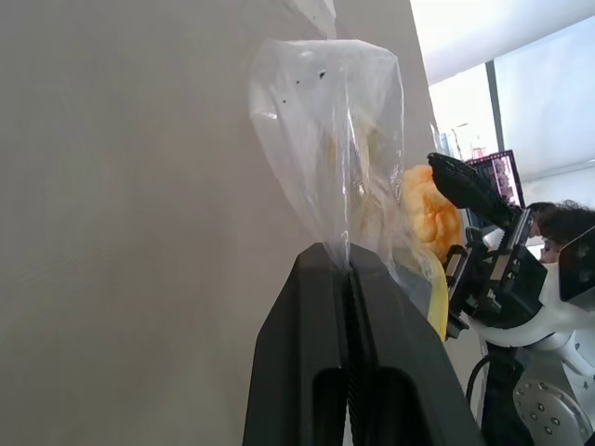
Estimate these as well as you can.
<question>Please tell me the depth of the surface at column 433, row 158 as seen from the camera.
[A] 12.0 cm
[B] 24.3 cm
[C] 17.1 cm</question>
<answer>B</answer>
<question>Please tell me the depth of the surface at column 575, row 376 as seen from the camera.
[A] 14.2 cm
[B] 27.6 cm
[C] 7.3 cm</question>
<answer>B</answer>
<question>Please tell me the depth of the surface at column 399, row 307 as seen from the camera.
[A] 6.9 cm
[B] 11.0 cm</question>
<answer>A</answer>
